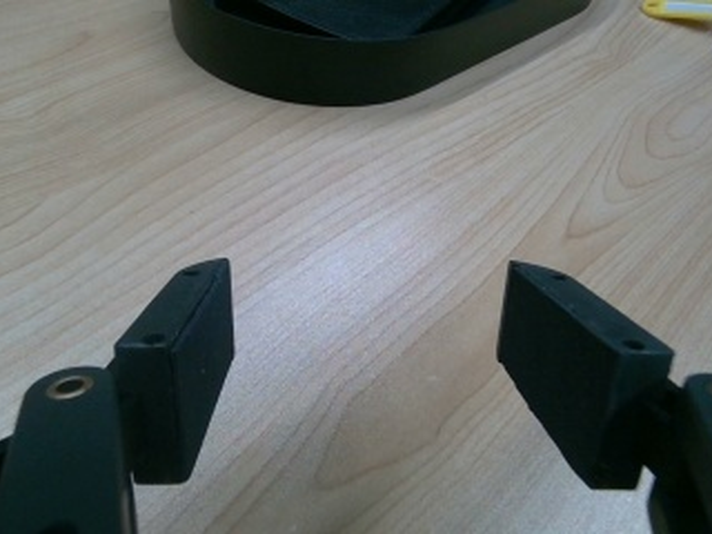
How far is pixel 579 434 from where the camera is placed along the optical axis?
0.080 m

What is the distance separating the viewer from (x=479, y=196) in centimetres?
19.2

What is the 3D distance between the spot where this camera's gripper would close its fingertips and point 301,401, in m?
0.037

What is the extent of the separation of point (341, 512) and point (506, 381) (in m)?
0.061

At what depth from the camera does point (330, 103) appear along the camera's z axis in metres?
0.212

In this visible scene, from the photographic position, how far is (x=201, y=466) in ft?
0.382

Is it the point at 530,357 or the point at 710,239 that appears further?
the point at 710,239

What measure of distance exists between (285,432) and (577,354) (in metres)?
0.076

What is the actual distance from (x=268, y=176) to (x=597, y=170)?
0.140 m

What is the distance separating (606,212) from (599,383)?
0.142 metres

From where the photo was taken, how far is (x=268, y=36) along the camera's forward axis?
0.191m

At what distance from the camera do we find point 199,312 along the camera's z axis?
0.250 feet

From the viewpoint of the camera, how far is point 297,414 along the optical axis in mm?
128

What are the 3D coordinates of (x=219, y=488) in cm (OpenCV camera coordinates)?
(-3.3, 5.4, 11.4)

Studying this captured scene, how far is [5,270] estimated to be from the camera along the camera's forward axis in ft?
0.458

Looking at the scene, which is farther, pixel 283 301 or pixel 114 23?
pixel 114 23

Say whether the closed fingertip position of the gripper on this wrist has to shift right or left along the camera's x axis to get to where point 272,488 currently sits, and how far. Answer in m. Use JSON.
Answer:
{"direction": "left", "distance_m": 0.022}

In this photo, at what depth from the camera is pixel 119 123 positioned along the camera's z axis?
0.187 metres

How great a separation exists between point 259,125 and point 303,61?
32 millimetres

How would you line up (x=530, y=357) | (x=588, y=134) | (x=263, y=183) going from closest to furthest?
(x=530, y=357), (x=263, y=183), (x=588, y=134)

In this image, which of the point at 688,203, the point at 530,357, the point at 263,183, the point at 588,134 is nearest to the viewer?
the point at 530,357

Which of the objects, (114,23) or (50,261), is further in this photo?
(114,23)

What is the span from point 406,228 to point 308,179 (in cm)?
4.2

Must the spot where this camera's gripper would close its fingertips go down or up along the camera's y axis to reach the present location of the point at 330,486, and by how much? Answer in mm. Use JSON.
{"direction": "down", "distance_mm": 47}

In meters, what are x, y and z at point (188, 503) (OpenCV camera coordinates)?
(-0.040, 0.056, 0.111)

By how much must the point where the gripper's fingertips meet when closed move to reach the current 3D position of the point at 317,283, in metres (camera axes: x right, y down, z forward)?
(-0.014, -0.002, 0.041)

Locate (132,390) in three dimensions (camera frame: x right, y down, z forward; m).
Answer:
(-0.031, 0.017, 0.065)
